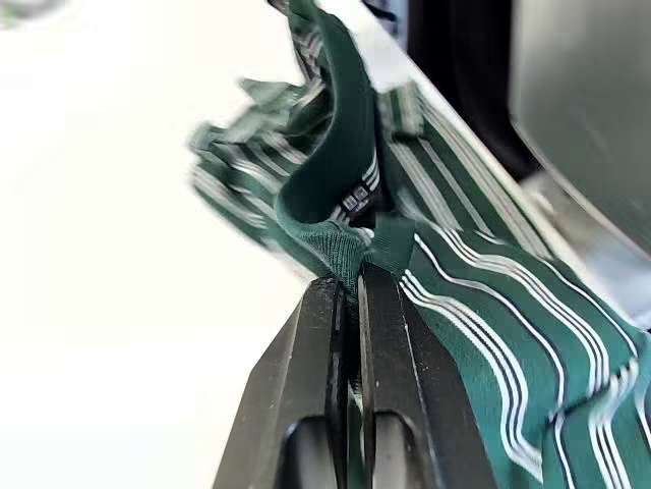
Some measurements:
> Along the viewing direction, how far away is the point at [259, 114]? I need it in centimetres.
25.6 centimetres
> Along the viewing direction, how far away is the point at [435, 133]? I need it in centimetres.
22.2 centimetres
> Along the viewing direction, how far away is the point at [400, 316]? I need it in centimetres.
6.9 centimetres
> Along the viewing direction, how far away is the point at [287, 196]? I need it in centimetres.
12.5 centimetres
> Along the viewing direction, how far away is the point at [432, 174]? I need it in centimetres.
21.5 centimetres
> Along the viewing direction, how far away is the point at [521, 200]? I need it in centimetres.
19.4 centimetres
